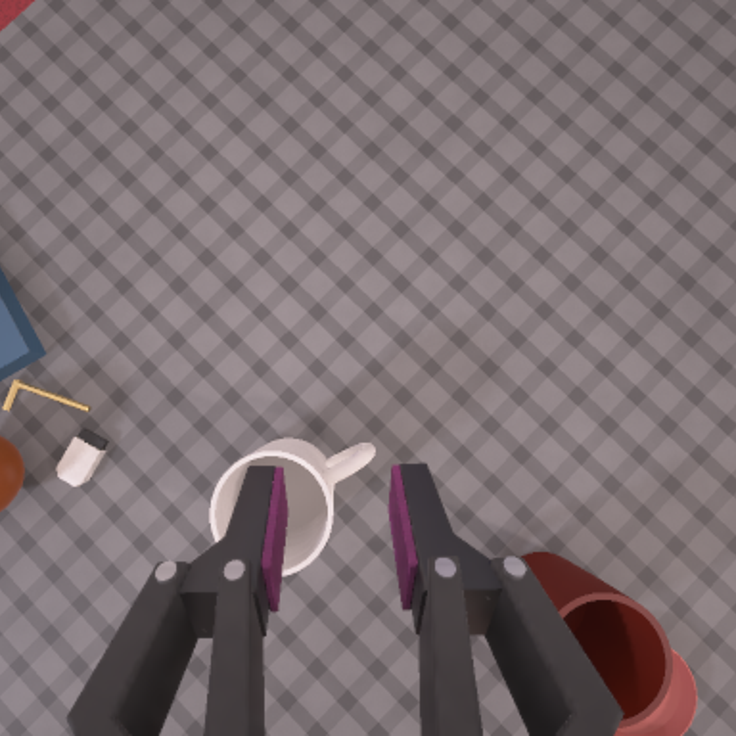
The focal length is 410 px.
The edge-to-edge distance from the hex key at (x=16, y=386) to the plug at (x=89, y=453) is 0.5 in.
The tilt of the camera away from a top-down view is 6 degrees.
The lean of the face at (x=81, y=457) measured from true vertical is 89 degrees.
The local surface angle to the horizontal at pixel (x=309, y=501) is 0 degrees.
